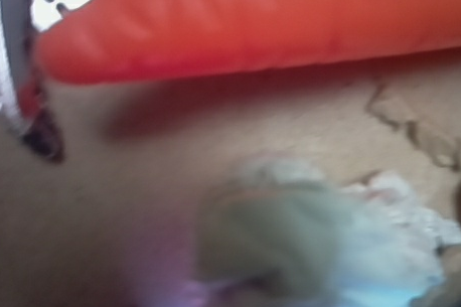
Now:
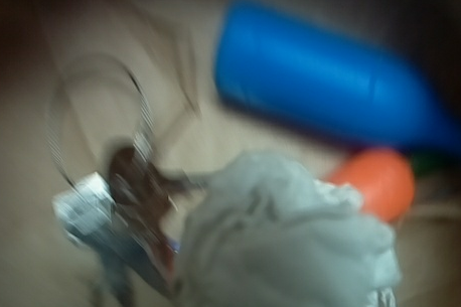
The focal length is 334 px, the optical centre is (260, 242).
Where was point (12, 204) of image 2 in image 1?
out of view
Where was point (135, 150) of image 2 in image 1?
out of view
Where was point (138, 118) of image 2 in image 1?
out of view
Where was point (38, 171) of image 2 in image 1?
out of view
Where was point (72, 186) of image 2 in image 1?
out of view
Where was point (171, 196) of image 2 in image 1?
out of view
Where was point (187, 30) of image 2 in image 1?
out of view
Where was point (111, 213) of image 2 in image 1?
out of view
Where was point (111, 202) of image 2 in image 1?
out of view
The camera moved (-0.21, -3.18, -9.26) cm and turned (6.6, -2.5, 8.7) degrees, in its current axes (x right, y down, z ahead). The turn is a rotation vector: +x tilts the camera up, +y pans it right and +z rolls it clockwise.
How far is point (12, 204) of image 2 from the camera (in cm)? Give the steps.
Match in image 1: out of view, so can't triangulate
Depth ≈ 13.0 cm
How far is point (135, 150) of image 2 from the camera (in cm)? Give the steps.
Match in image 1: out of view, so can't triangulate
Depth ≈ 13.5 cm
